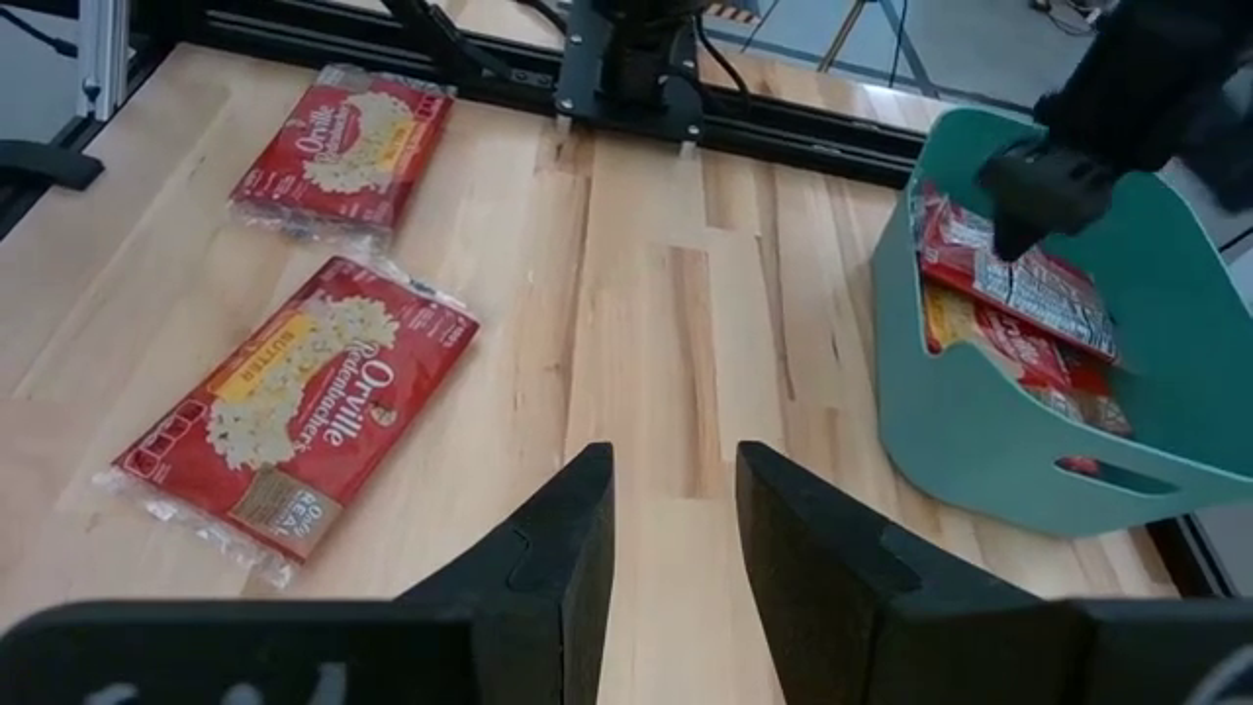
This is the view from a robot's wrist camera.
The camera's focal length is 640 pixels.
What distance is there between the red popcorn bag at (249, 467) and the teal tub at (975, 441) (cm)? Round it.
37 centimetres
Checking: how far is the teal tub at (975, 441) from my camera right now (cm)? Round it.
34 centimetres
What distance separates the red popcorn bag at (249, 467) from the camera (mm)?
299 millimetres
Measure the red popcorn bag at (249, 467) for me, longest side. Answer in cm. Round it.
17 centimetres
